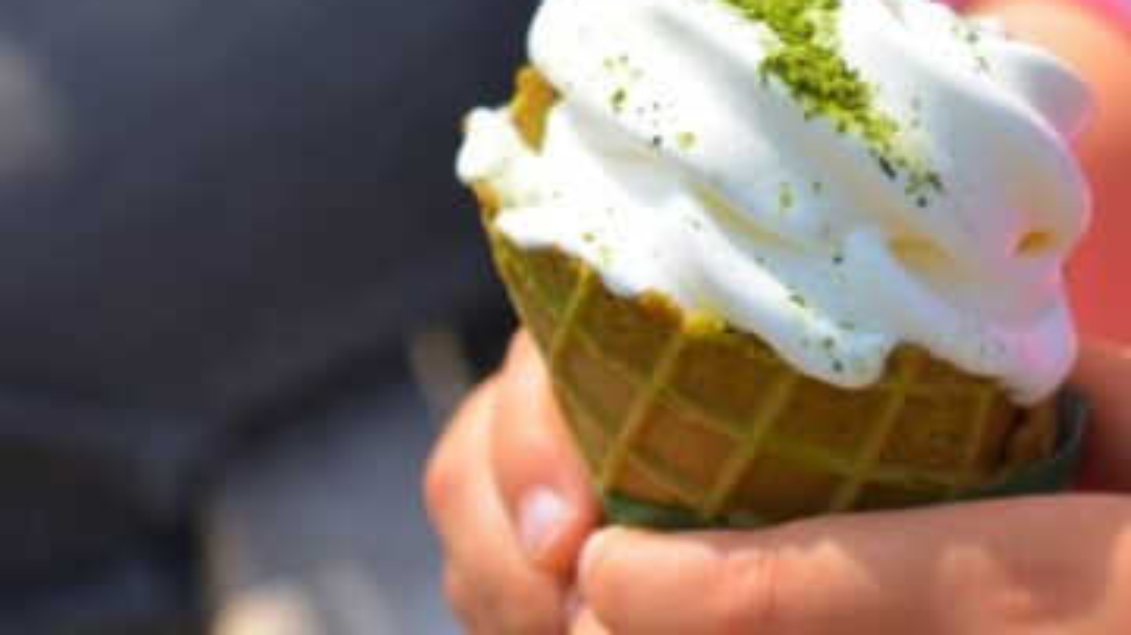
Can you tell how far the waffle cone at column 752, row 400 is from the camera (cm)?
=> 38.2 centimeters
